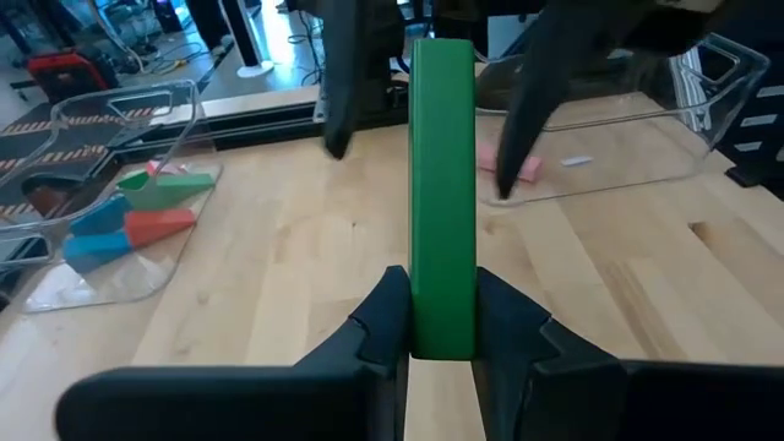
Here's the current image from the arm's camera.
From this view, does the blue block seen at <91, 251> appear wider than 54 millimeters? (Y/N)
N
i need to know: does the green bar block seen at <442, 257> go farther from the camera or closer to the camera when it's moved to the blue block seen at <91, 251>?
farther
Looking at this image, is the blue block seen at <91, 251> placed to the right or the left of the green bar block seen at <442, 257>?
left
